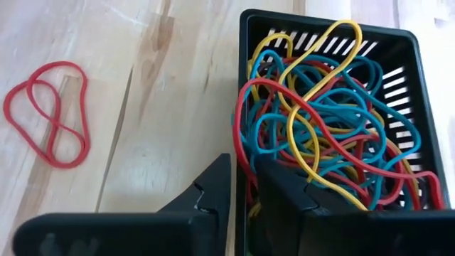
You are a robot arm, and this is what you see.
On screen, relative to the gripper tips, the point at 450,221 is lower.
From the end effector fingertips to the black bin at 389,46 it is 123 mm.
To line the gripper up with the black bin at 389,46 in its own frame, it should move 94 mm to the right and 52 mm up.
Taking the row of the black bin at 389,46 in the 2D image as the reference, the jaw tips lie below it.
